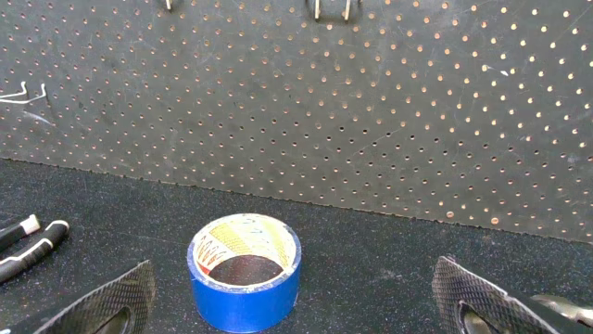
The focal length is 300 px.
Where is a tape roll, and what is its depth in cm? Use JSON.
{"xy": [244, 250], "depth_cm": 29.5}
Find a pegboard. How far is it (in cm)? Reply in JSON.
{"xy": [406, 111], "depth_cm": 32.2}
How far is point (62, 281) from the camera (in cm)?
26.0
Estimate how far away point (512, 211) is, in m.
0.348
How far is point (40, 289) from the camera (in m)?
0.252
